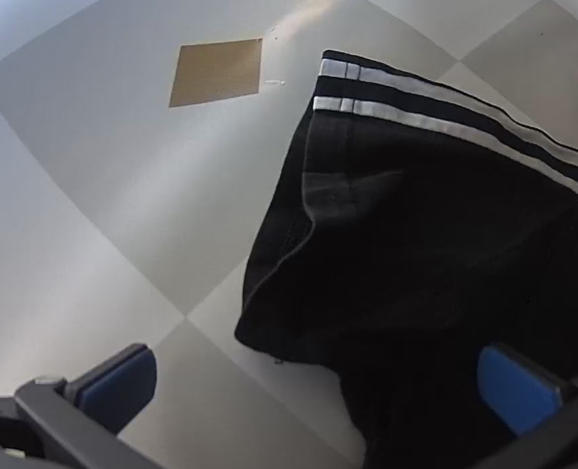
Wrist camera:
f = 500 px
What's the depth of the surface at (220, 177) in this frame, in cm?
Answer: 20.8
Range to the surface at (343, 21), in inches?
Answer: 10.2
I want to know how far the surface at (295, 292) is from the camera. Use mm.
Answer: 158
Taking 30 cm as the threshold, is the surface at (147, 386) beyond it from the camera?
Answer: no
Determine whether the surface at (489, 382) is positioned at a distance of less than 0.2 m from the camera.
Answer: yes
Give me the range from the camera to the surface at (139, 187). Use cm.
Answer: 20.7
